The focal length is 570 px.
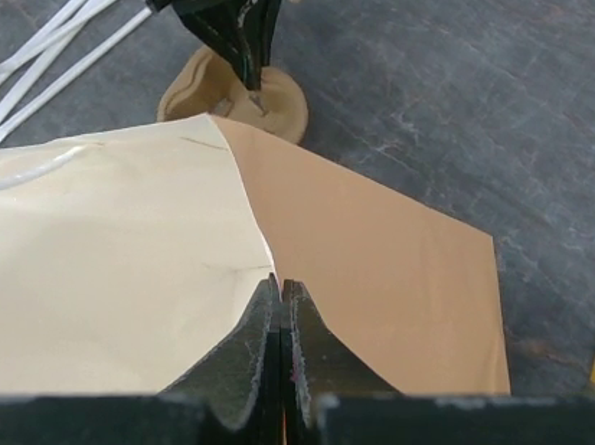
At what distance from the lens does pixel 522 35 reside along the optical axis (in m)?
0.486

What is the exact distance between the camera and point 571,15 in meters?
0.484

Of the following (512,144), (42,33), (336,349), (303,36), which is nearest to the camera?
(336,349)

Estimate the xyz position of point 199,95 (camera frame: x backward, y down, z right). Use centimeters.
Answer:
(-43.9, -9.9, -7.7)

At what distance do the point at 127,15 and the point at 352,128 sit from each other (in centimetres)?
24.8

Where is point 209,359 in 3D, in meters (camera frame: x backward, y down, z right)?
(-0.094, 0.023, -0.015)

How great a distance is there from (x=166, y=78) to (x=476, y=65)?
277mm

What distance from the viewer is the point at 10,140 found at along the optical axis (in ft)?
1.723

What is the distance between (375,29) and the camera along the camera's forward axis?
504mm

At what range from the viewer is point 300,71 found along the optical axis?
0.503m

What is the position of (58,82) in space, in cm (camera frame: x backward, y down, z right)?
(-52.9, -13.3, -22.7)

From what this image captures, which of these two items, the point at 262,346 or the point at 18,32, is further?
the point at 18,32

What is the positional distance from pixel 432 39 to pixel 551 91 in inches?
4.29

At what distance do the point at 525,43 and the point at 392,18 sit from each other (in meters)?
0.116

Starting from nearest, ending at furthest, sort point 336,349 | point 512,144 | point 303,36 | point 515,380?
point 336,349, point 515,380, point 512,144, point 303,36

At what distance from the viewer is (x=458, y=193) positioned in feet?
1.519

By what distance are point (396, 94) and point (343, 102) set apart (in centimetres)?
4.6

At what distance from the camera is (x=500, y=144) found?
0.467 metres

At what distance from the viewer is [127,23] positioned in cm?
53.2

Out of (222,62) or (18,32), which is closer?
(222,62)

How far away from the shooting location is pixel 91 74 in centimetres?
53.0

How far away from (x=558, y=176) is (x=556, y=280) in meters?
0.084
